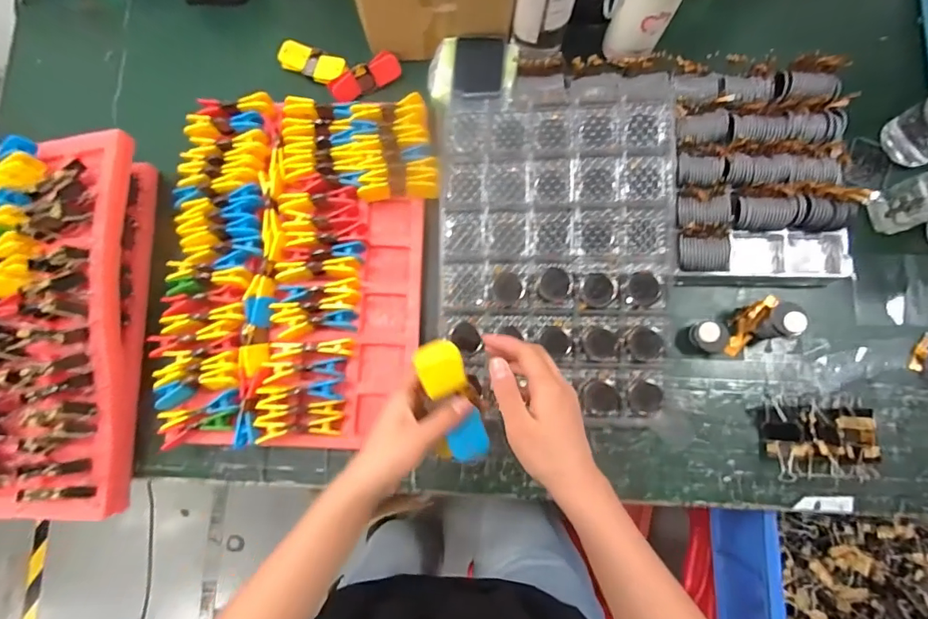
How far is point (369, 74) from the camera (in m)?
0.71
